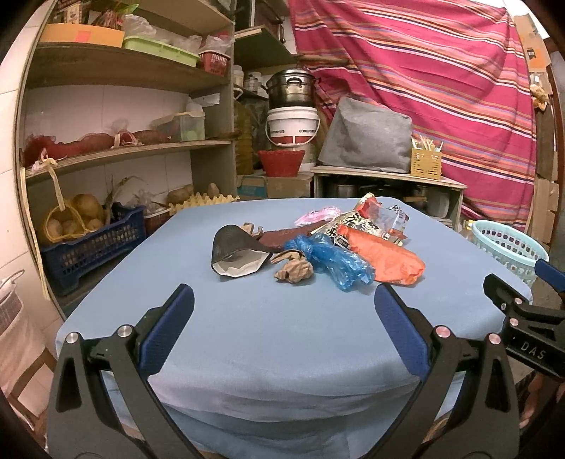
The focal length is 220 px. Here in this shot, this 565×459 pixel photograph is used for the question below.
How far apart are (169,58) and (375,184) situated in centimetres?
108.6

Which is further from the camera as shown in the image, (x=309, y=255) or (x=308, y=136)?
(x=308, y=136)

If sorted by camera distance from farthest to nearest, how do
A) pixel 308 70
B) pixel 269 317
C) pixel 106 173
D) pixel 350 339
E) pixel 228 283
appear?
pixel 308 70
pixel 106 173
pixel 228 283
pixel 269 317
pixel 350 339

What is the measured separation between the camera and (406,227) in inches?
17.66

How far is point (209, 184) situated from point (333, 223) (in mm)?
764

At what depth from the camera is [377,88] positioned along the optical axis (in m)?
1.052

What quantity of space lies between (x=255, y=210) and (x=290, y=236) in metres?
0.233

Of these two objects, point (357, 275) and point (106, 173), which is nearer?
point (357, 275)

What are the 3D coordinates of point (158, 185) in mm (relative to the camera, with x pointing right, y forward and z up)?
(-551, 848, 176)

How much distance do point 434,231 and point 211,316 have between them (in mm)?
476

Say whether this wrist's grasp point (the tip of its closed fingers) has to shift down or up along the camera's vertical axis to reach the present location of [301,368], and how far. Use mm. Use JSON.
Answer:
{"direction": "down", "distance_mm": 89}

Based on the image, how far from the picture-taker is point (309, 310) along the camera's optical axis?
9.09 inches

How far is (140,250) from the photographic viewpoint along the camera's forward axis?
38.6 cm

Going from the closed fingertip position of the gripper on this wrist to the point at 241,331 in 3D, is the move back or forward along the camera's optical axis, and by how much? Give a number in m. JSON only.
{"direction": "forward", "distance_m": 0.071}

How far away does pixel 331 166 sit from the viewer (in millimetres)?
1159

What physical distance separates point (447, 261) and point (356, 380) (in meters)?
0.278

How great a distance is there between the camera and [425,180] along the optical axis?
793 millimetres

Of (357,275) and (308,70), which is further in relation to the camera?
(308,70)

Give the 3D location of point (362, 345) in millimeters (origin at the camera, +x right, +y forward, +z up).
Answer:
(76, 175, -115)

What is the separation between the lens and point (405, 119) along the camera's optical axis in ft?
2.765

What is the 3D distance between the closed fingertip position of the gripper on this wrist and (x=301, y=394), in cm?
10.9

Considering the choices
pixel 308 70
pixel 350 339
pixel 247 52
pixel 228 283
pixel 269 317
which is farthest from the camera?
pixel 308 70

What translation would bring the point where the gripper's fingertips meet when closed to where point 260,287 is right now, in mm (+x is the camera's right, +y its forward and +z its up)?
(-28, 145, -47)

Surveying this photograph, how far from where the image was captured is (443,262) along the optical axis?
290mm

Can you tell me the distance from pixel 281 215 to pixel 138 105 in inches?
29.41

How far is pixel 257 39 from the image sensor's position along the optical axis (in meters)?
0.800

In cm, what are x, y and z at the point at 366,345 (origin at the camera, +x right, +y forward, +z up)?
(8.0, 17.5, -11.5)
